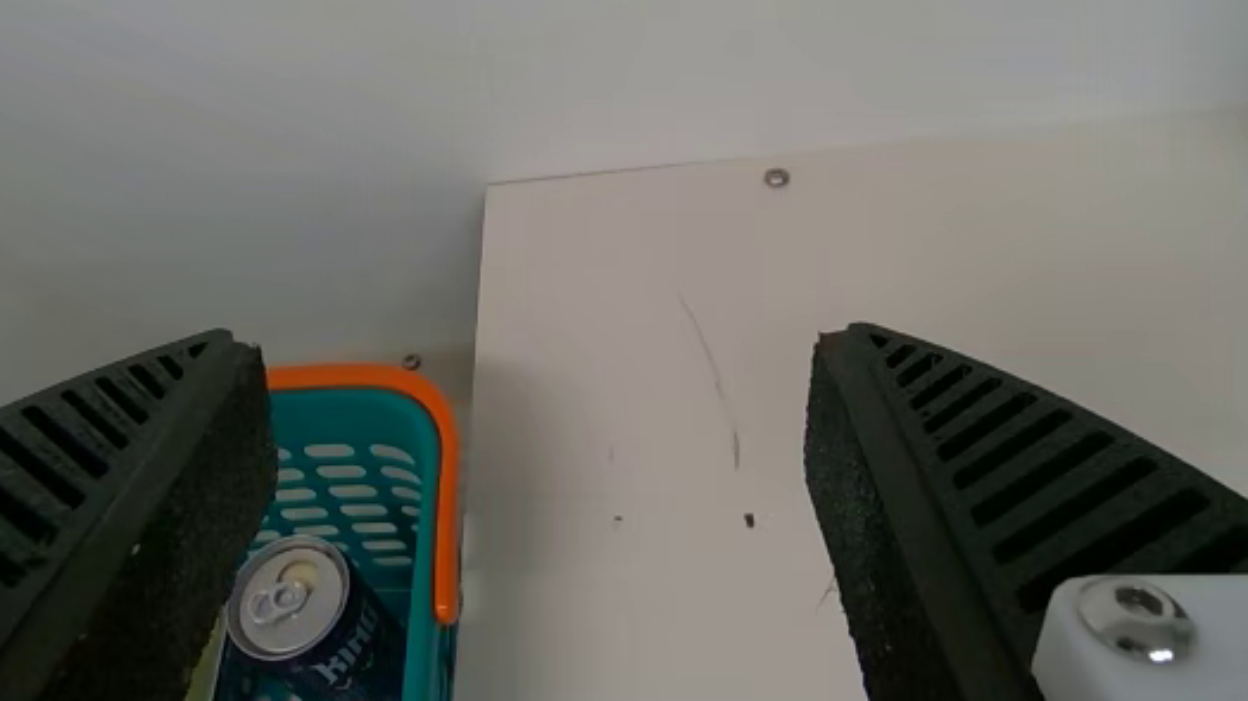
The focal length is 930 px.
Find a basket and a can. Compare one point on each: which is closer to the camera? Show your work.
Basket: at (367, 440), depth ≈ 44.9 cm
Can: at (307, 619), depth ≈ 39.0 cm
Comparison: 39.0 < 44.9
Closer: can
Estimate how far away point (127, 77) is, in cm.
48.9
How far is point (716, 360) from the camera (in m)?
0.458
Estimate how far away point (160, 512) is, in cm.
8.8
